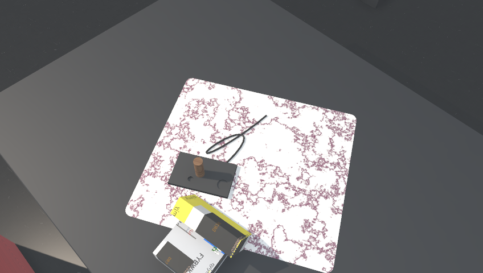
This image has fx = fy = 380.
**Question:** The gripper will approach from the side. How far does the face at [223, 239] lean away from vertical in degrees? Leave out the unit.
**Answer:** 57

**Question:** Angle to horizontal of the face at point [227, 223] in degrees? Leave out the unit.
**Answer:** 57

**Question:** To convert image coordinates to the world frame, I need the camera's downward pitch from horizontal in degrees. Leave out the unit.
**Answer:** 58

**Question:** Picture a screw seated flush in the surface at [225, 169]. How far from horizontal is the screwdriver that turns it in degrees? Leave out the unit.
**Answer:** 90

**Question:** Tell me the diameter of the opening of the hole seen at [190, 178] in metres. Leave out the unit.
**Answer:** 0.013

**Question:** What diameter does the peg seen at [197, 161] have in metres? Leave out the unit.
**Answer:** 0.020

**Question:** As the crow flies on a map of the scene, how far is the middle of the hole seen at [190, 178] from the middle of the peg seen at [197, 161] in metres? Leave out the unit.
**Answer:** 0.025

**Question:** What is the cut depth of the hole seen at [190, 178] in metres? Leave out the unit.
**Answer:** 0.005

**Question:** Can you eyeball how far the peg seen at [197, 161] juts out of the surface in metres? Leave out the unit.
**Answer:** 0.057

